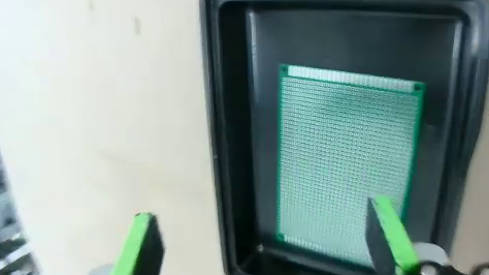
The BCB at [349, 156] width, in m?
0.079 metres

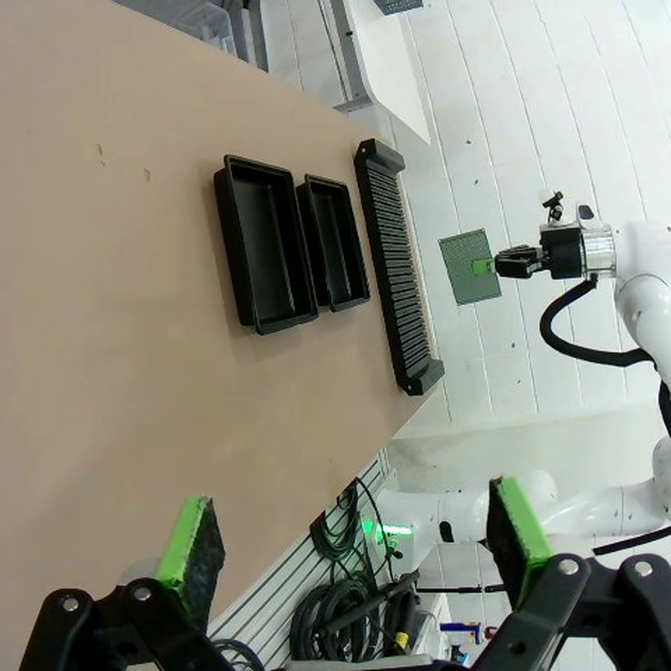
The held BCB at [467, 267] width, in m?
0.074 metres

